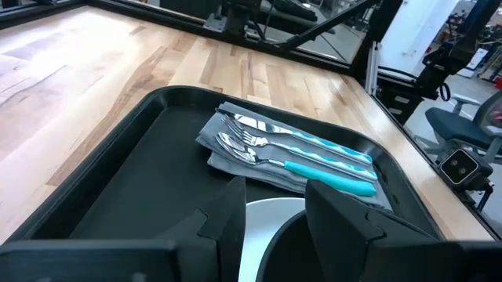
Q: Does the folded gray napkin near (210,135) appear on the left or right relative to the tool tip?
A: left
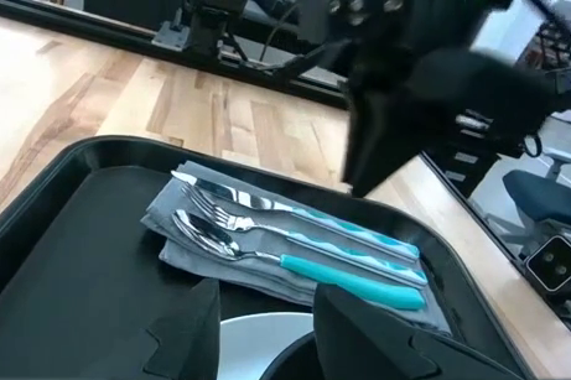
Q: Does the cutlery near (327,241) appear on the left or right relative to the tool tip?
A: right
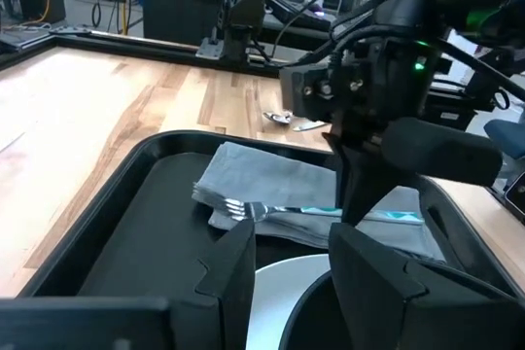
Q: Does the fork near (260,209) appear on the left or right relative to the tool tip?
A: left
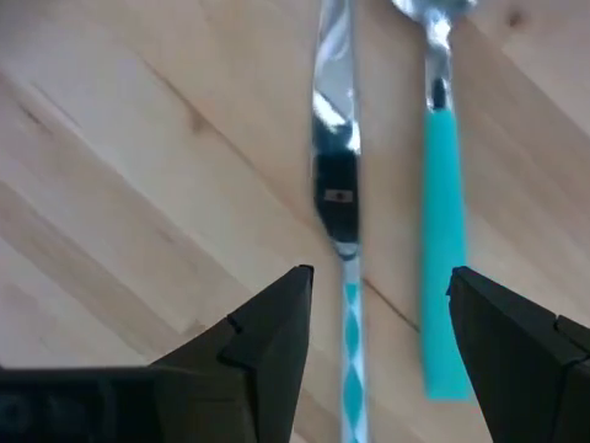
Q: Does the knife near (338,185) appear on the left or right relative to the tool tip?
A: left
